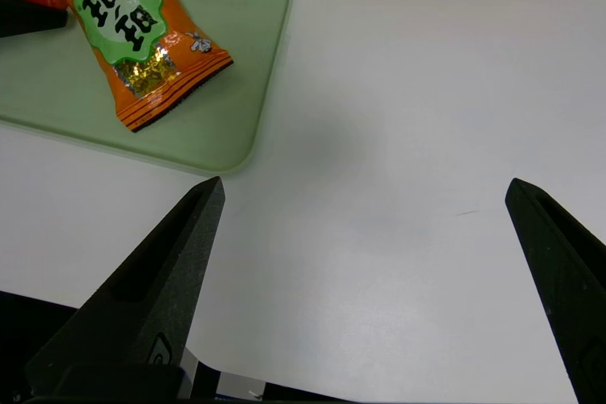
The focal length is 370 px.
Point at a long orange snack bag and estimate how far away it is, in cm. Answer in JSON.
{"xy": [159, 55], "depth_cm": 29.4}
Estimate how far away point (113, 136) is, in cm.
32.6
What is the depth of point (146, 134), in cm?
32.7
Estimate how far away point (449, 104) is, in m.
0.339
